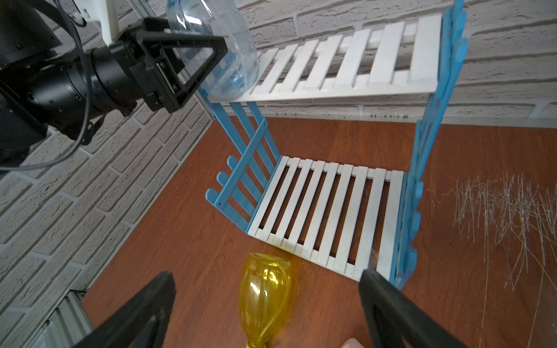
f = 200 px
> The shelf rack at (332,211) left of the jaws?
No
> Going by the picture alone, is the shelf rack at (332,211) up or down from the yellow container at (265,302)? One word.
Up
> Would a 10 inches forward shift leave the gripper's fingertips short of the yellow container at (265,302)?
No
